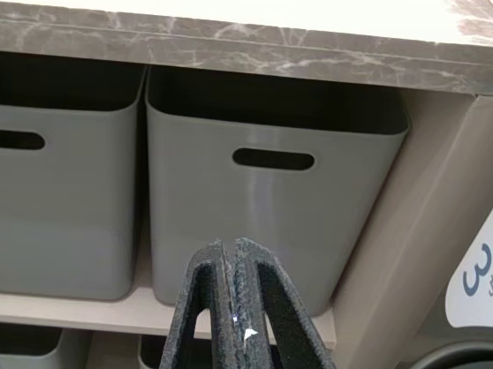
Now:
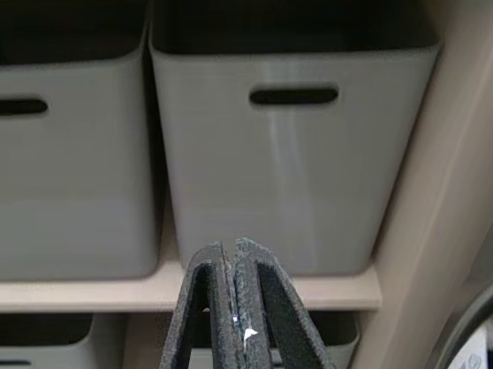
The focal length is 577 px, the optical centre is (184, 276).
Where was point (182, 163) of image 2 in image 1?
[164, 206]
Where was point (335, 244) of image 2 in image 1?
[297, 289]
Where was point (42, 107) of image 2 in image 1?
[40, 143]
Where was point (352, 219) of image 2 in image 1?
[315, 269]
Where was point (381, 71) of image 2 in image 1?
[353, 149]
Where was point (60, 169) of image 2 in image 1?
[49, 198]
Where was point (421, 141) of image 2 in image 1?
[383, 211]
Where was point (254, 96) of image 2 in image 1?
[238, 156]
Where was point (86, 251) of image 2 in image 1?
[64, 272]
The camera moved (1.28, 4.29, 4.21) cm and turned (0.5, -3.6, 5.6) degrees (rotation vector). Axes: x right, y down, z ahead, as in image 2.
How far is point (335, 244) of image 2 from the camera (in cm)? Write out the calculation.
In image 1: (297, 289)
Lens distortion: small
Without the rotation = (297, 289) rotated by (-0.5, 3.6, -5.6) degrees = (336, 281)
Disparity in y = 281 - 244 = 37 px
Pixels from centre = 281 - 276 = 5 px
Depth = (focal length * move down - pixels from centre * move ahead) / disparity = (577 * 4.29 - 5 * 4.21) / 37 = (2475.33 - 21.05) / 37 = 2454.28 / 37 = 66.3 cm
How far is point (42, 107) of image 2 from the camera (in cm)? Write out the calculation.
In image 1: (40, 143)
Lens distortion: small
Without the rotation = (40, 143) rotated by (-0.5, 3.6, -5.6) degrees = (66, 163)
Disparity in y = 163 - 107 = 56 px
Pixels from centre = 163 - 276 = -113 px
Depth = (focal length * move down - pixels from centre * move ahead) / disparity = (577 * 4.29 - (-113) * 4.21) / 56 = (2475.33 - (-475.73)) / 56 = 2951.06 / 56 = 52.7 cm
